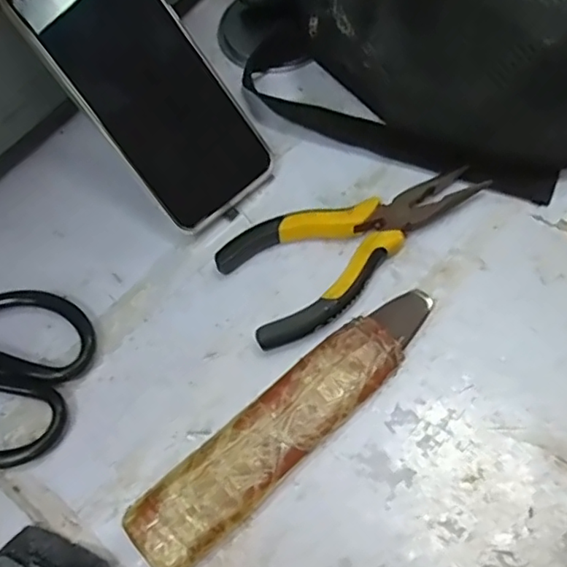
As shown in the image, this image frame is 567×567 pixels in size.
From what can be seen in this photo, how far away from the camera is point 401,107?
0.350 metres

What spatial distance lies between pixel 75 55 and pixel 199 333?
0.167 meters

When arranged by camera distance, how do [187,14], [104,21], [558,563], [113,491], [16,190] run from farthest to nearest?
[187,14] → [16,190] → [104,21] → [113,491] → [558,563]

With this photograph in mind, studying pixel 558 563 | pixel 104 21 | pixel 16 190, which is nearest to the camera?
pixel 558 563

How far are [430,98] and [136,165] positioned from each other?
171 millimetres

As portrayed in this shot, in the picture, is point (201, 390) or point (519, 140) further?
point (519, 140)

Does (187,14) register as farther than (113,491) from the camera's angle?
Yes

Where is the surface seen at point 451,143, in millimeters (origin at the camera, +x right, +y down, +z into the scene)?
(96, -80, 351)

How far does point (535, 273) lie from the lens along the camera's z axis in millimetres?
328

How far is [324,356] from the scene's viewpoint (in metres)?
0.295

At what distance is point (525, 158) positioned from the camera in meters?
0.350

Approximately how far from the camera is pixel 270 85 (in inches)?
16.18

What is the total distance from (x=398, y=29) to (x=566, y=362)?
0.198 m

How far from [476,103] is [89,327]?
0.829 feet

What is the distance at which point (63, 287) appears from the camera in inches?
13.48

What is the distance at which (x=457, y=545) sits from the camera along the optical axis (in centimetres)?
26.5

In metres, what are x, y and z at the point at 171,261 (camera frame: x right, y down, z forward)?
(-0.067, -0.012, 0.347)

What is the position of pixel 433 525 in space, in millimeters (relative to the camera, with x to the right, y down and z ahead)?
(71, 114, 269)

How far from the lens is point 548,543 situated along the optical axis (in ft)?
0.861

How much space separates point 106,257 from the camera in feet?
1.156

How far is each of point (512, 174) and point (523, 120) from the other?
0.030 m

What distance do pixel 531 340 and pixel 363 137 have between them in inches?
6.27

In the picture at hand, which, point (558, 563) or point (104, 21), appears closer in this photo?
point (558, 563)
